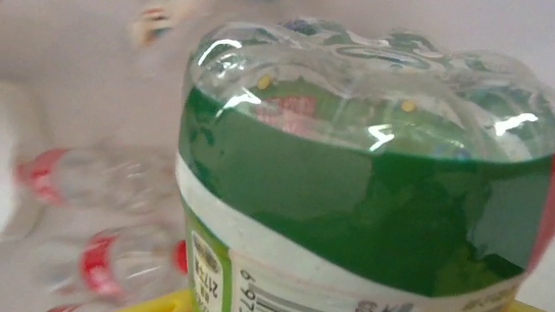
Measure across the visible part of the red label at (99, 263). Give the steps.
Real size ≈ 5.2 cm
Edges: (97, 235), (102, 294)
Apparent size = √((102 - 97)² + (294 - 235)²) = 59 px
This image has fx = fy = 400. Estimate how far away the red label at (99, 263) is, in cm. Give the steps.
Distance = focal length · real size / apparent size = 400 · 5.2 / 59 = 35.3 cm
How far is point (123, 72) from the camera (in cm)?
42.1
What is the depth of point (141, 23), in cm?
30.4
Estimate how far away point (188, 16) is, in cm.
27.9
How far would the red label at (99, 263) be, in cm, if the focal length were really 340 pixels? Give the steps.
Distance = focal length · real size / apparent size = 340 · 5.2 / 59 = 30.0 cm
